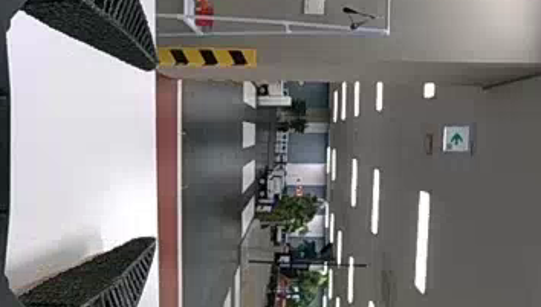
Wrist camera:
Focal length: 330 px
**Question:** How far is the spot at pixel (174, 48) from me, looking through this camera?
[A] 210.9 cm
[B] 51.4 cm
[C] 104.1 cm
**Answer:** A

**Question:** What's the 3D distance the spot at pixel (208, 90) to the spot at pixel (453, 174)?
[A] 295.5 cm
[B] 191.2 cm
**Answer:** A

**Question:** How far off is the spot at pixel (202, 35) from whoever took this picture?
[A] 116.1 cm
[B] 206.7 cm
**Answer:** B

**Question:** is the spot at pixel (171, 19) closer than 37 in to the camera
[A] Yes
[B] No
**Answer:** B

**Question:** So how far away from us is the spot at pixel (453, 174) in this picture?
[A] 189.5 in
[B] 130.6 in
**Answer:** B

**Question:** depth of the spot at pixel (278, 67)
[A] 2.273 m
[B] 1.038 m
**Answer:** A

